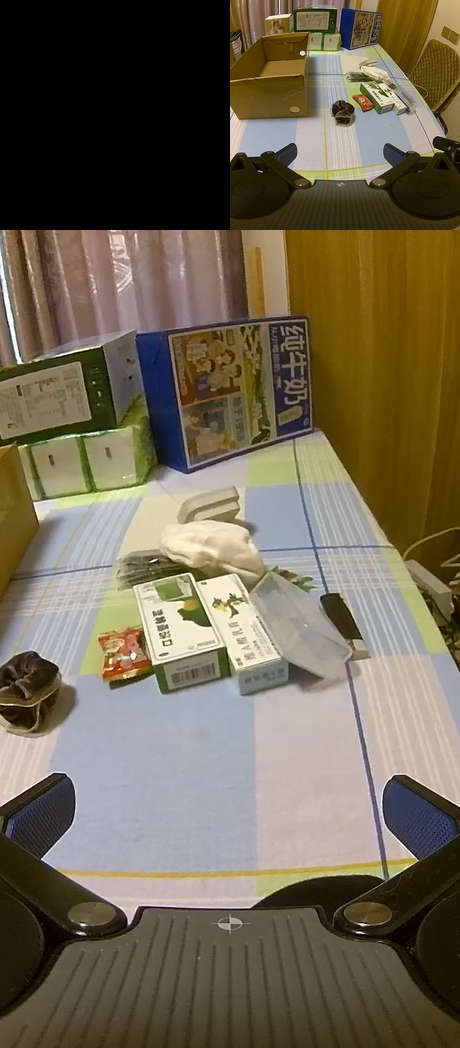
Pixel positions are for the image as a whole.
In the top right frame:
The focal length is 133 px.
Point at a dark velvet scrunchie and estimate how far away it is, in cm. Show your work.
Location: (342, 113)
Edges: (337, 124), (346, 101)
Span in pixels = sqrt((346 - 337)^2 + (124 - 101)^2) = 25 px
Physical span: about 6.3 cm
Depth = focal length * physical span / span in pixels = 133 * 6.3 / 25 = 33.5 cm
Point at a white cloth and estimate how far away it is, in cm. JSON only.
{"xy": [375, 72], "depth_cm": 43.5}
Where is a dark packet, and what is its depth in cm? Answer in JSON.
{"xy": [355, 76], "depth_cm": 46.5}
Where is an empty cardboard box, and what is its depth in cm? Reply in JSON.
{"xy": [264, 99], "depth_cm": 26.6}
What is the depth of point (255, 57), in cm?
39.5
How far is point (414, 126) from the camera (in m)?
0.361
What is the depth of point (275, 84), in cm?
24.4
